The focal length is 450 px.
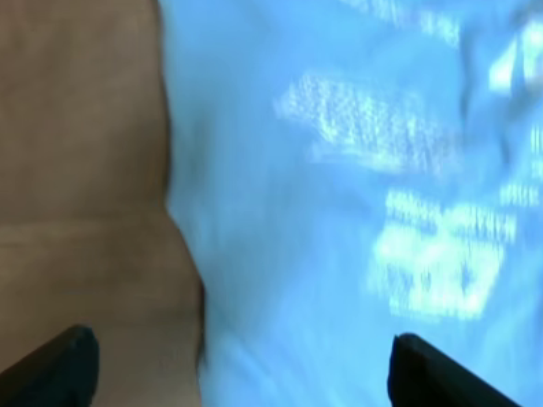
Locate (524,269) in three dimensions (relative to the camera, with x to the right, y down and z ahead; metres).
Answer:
(0.175, 0.045, 0.318)

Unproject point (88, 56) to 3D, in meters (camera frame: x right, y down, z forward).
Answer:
(-0.114, -0.091, 0.268)

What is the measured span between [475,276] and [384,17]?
0.601ft

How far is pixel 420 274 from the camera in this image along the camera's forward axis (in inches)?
12.16

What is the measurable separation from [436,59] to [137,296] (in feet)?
0.82

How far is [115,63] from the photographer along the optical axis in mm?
271

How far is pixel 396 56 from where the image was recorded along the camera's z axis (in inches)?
11.24

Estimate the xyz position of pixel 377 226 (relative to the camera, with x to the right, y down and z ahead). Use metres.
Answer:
(0.070, 0.015, 0.303)

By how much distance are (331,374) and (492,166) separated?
0.591ft

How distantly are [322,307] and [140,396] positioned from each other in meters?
0.14

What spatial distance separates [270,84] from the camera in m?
0.28

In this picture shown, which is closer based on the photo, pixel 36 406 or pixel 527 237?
pixel 36 406

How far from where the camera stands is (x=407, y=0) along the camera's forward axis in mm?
280

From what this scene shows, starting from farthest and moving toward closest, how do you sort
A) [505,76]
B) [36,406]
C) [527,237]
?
[527,237], [505,76], [36,406]

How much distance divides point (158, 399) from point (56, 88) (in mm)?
221

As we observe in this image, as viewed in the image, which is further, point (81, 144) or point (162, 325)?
point (162, 325)

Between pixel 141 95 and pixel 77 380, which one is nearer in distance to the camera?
pixel 77 380

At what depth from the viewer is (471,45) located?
0.29m

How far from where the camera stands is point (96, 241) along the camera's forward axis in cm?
28.9

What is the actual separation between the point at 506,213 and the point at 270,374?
0.20m

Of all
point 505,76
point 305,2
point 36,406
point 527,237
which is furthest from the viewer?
point 527,237

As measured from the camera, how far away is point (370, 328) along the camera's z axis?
31.4 centimetres

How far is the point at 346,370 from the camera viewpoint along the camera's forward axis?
319mm
